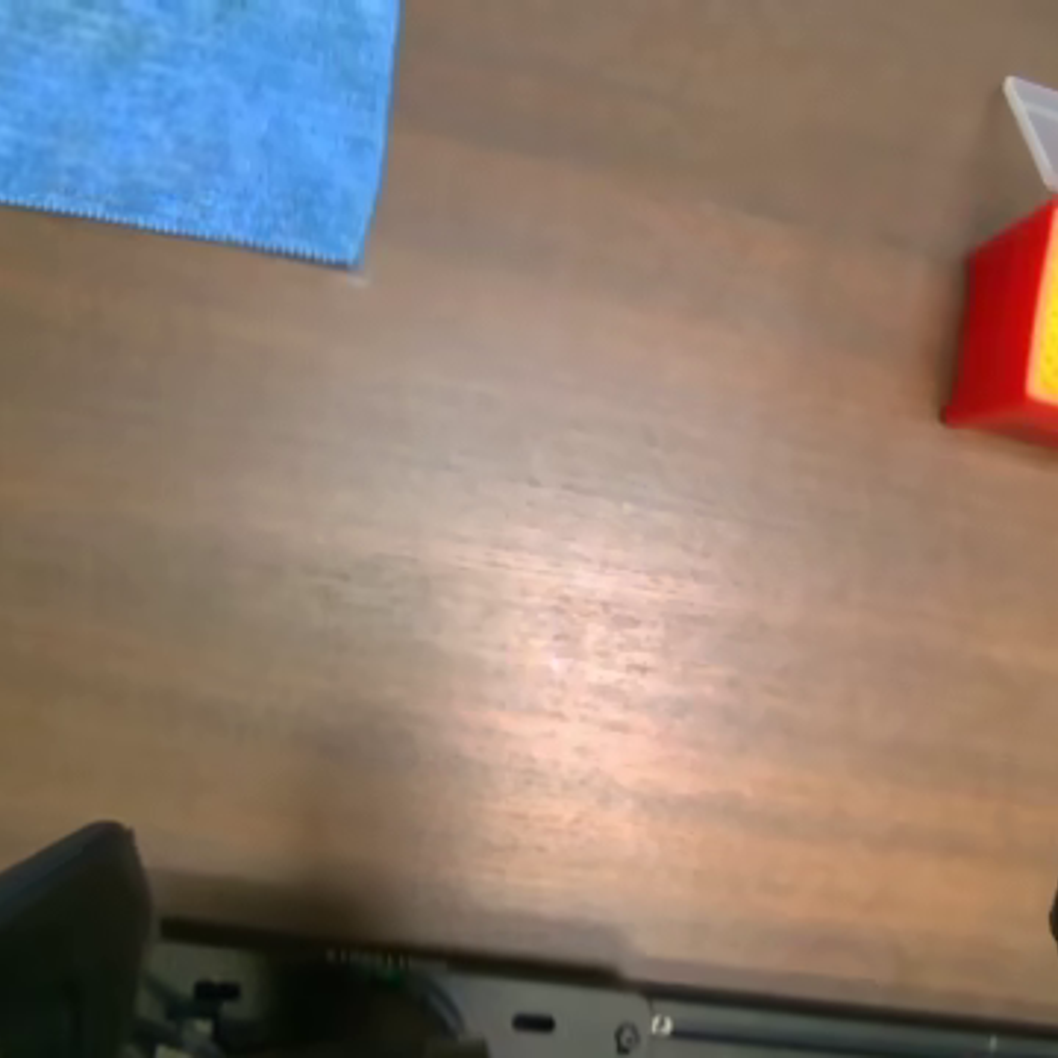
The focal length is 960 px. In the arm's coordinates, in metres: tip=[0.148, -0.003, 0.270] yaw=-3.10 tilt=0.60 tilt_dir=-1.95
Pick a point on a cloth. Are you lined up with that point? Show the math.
Cloth: pixel (166, 116)
Where the gripper would land, going straight down: (429, 677)
Offset right in the picture ≈ -0.105 m
Offset up in the picture ≈ 0.208 m
Picture right, in the arm's axes = (cos(yaw), sin(yaw)) = (cos(-3.10), sin(-3.10)) = (-0.999, -0.042)
Picture up, in the arm's axes = (-sin(yaw), cos(yaw)) = (0.042, -0.999)
Move = offset right × picture right + offset up × picture up = -0.105 × (-0.999, -0.042) + 0.208 × (0.042, -0.999) = (0.114, -0.203) m
New position = tip + move = (0.148, -0.003) + (0.114, -0.203) = (0.262, -0.206) m
Distance to move = √(0.114² + (-0.203)²) = 0.233 m
Lined up (within 0.02 m)? 0.233 ≥ 0.02, so no
